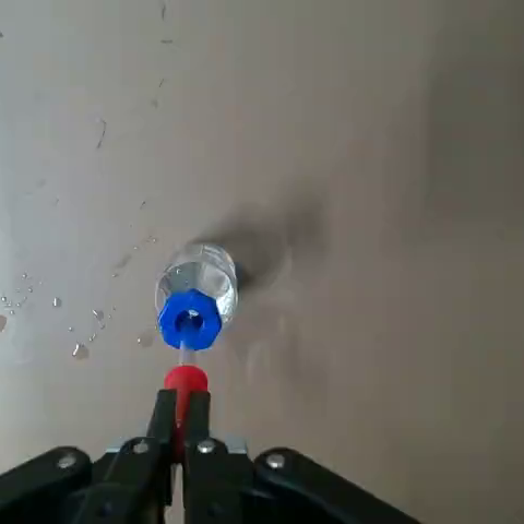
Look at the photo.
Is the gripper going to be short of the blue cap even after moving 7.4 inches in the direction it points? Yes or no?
no
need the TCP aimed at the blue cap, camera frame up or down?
As shown by the wrist cam, the gripper reaches the blue cap in aim by moving up.
